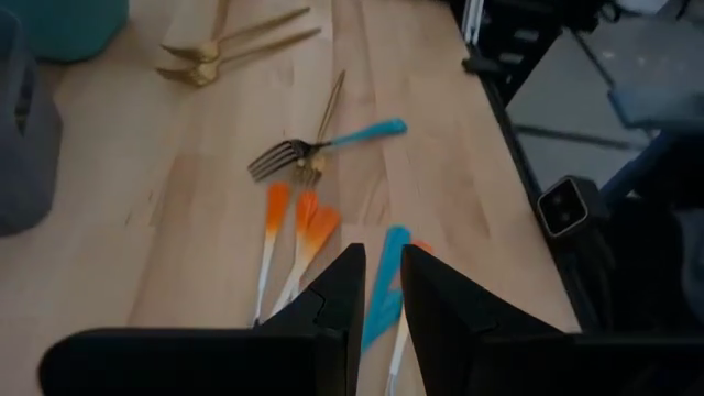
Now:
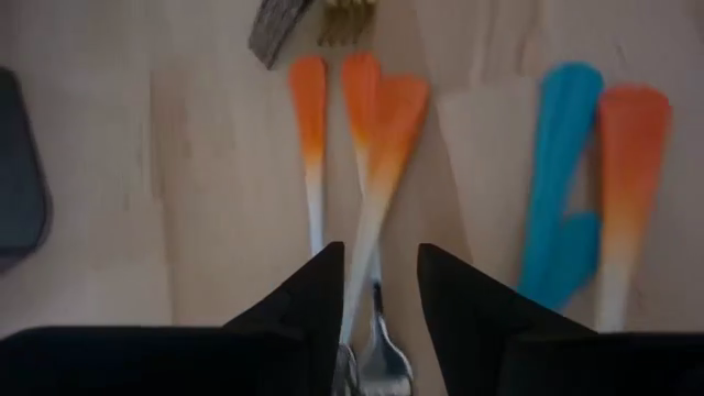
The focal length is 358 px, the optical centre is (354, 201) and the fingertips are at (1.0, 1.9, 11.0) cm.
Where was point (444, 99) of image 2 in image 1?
[345, 224]
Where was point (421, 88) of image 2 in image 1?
[337, 217]
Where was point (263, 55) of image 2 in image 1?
[255, 174]
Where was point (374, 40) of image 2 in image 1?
[317, 187]
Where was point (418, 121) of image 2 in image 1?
[331, 230]
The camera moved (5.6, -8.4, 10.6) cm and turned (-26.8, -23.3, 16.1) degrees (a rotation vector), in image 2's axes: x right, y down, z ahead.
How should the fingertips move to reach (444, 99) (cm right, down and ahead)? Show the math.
Same point in image 1: (345, 224)
Lens distortion: small
With the camera's turn undone = (345, 224) rotated by (26.8, 23.3, -16.1) degrees = (486, 21)
Shift in y = 21 - 99 = -78 px
Pixels from centre = 21 - 201 = -180 px
Depth = (focal length × move down - pixels from centre × move ahead) / shift = (358 × (-8.4) - (-180) × 10.6) / (-78) = (-3007.2 - (-1908)) / (-78) = -1099.2 / (-78) = 14.1 cm
Right of the camera = (x - centre x) × depth / focal length = (444 - 354) × 14.1 / 358 = 3.5 cm
Down from the camera = (y - centre y) × depth / focal length = (99 - 201) × 14.1 / 358 = -4.0 cm
From the fingertips = (right, down, depth) - fingertips = (3.5, -4.0, 14.1) - (1.0, 1.9, 11.0) = (2.5, -5.9, 3.1) cm
Between the fingers? no
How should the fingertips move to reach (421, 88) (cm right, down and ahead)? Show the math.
Same point in image 1: (337, 217)
Lens distortion: small
With the camera's turn undone = (337, 217) rotated by (26.8, 23.3, -16.1) degrees = (474, 16)
Shift in y = 16 - 88 = -72 px
Pixels from centre = 16 - 201 = -185 px
Depth = (focal length × move down - pixels from centre × move ahead) / shift = (358 × (-8.4) - (-185) × 10.6) / (-72) = (-3007.2 - (-1961)) / (-72) = -1046.2 / (-72) = 14.5 cm
Right of the camera = (x - centre x) × depth / focal length = (421 - 354) × 14.5 / 358 = 2.7 cm
Down from the camera = (y - centre y) × depth / focal length = (88 - 201) × 14.5 / 358 = -4.6 cm
From the fingertips = (right, down, depth) - fingertips = (2.7, -4.6, 14.5) - (1.0, 1.9, 11.0) = (1.7, -6.5, 3.5) cm
Between the fingers? no
